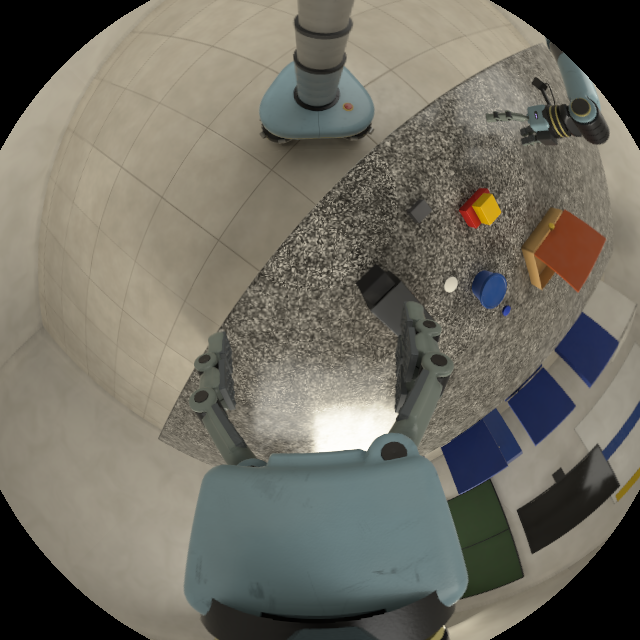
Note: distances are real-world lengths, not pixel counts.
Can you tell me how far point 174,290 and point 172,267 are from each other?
0.16 metres

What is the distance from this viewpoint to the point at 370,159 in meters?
0.32

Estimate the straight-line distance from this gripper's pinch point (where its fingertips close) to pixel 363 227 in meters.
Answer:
0.32

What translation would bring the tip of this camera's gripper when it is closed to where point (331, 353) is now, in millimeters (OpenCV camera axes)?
(33, 72, 394)

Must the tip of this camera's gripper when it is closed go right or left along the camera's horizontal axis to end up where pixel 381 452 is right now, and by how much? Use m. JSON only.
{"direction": "right", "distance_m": 0.021}

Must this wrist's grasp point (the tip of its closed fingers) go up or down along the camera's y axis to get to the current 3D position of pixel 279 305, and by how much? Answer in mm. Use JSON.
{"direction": "up", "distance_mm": 43}

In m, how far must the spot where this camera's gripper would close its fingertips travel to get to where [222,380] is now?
0.07

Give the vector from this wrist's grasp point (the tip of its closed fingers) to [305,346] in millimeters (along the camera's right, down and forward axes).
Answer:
(-31, 53, 379)

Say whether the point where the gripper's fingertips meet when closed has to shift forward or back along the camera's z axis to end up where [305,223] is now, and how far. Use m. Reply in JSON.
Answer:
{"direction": "forward", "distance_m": 0.239}

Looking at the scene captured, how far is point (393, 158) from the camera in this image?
32.0 cm

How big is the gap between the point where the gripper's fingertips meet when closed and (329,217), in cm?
31.2

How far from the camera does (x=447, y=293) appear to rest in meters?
0.47

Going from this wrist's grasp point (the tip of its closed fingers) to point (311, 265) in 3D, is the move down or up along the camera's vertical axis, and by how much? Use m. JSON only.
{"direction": "up", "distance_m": 0.120}

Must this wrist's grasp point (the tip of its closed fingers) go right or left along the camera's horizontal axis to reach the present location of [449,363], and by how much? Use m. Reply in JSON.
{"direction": "right", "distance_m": 0.059}

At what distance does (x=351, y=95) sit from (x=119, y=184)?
4.961 ft

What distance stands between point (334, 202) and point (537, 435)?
1.97 metres

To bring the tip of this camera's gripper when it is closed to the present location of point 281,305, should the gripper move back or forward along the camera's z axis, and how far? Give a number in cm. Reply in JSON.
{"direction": "forward", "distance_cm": 32.2}

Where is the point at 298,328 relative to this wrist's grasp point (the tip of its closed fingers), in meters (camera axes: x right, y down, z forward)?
(-0.045, 0.008, 0.353)

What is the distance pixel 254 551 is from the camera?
1.03 inches

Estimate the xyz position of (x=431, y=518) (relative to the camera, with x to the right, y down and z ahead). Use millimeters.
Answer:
(25, 45, 30)
